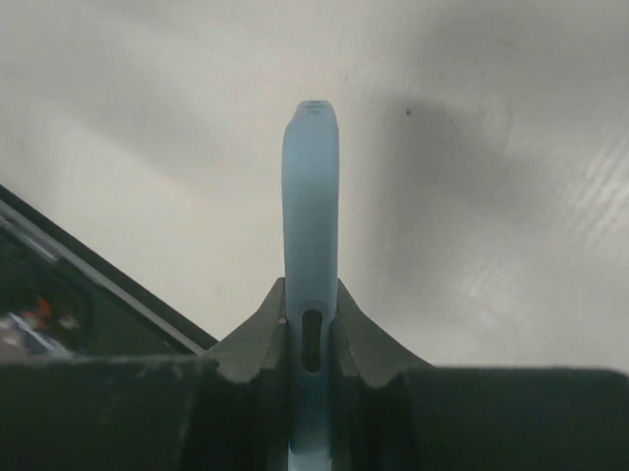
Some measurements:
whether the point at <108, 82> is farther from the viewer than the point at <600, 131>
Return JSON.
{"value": true}
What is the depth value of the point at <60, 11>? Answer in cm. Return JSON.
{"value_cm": 33.1}
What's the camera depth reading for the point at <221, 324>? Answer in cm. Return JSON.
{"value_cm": 32.5}
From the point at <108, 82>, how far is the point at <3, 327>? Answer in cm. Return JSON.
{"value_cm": 36.5}
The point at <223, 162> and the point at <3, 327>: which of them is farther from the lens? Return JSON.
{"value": "point at <3, 327>"}
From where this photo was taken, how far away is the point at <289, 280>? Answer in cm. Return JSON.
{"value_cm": 9.4}
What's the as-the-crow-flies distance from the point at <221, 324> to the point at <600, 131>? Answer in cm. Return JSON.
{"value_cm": 27.7}
